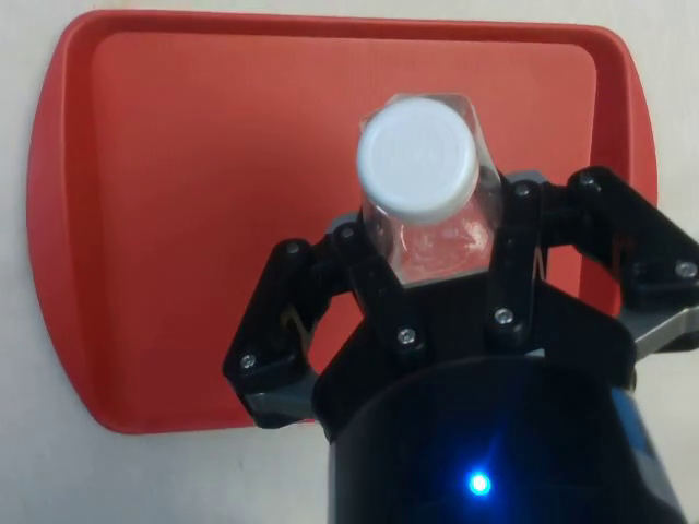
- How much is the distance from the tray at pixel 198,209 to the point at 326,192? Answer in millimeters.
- about 82 millimeters
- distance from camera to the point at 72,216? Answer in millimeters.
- about 390 millimeters
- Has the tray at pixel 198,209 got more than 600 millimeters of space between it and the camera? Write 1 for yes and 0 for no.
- 0
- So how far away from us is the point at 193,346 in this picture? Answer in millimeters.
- about 441 millimeters
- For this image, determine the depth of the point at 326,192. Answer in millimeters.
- about 432 millimeters
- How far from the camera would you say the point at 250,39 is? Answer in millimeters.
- about 405 millimeters
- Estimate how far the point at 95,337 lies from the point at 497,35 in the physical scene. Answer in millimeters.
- about 316 millimeters
